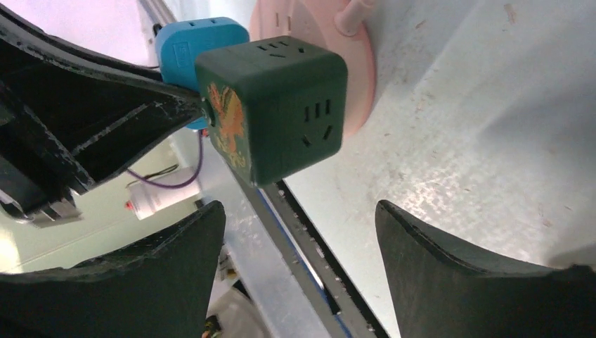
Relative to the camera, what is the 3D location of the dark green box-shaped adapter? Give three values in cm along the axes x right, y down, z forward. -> -1.1, -3.7, 12.5
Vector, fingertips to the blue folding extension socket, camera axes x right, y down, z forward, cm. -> -6.2, -9.0, 1.7
